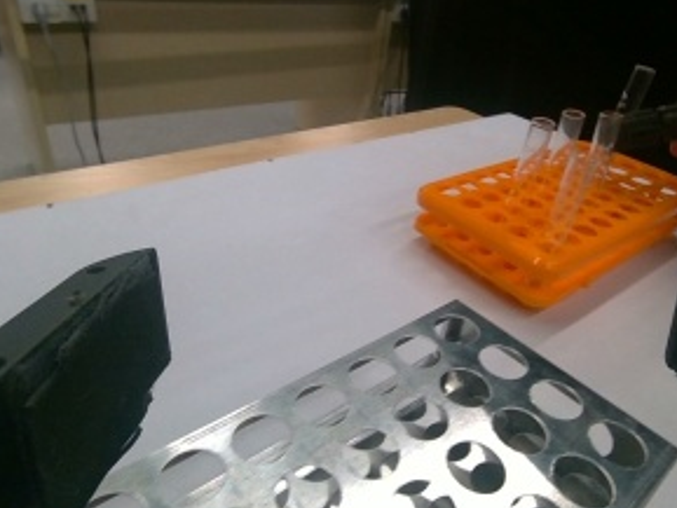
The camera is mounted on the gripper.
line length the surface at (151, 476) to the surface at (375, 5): 1.93 m.
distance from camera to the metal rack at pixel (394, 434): 0.16 m.
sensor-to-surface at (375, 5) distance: 1.81 m.
